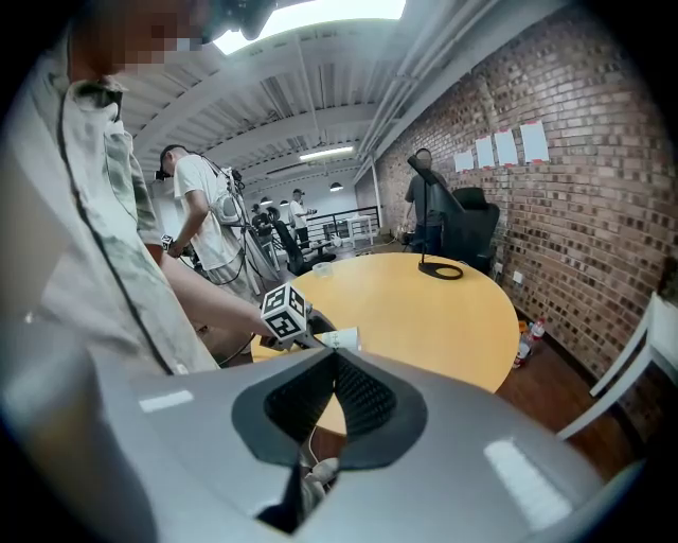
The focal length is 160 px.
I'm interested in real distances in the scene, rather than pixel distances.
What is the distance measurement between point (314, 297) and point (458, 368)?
1.781 feet

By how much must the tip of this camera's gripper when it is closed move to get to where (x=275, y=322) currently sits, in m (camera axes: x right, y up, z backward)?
(-0.102, -0.038, -0.150)

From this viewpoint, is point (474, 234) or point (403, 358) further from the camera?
point (474, 234)

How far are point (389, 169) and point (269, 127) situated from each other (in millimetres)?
2651

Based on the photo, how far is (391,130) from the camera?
2.539m

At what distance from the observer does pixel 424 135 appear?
68.28 inches

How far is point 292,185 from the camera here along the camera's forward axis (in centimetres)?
460.1

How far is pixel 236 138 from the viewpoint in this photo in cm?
213.9

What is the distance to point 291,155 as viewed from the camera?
3.755 m

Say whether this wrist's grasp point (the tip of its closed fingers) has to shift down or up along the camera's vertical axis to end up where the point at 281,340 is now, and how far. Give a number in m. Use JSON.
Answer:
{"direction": "down", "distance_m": 0.091}

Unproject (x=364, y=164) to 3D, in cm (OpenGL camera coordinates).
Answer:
(77.5, 317.5, -432.6)

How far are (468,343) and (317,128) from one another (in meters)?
3.251

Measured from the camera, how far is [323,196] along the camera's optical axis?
186.83 inches

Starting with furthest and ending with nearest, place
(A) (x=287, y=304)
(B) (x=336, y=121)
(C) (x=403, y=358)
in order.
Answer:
(B) (x=336, y=121) → (C) (x=403, y=358) → (A) (x=287, y=304)

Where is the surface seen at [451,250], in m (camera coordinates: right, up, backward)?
(0.987, 0.166, -1.236)

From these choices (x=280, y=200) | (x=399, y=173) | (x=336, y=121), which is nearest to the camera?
(x=336, y=121)

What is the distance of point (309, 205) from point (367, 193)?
181.7 centimetres

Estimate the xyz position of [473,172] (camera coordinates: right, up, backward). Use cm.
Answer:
(137.7, 100.4, -121.6)

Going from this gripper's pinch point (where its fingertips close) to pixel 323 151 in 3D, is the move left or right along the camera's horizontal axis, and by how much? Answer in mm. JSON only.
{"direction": "left", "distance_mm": 322}

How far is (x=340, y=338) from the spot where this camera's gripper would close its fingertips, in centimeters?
26.9

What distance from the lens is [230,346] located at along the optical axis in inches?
63.57

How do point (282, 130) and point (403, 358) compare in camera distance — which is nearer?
point (403, 358)

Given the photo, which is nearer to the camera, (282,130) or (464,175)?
(464,175)

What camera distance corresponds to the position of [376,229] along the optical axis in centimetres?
439.2

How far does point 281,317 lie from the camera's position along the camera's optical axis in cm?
25.3

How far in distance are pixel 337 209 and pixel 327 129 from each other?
2.359 meters

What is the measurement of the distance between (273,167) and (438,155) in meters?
4.068
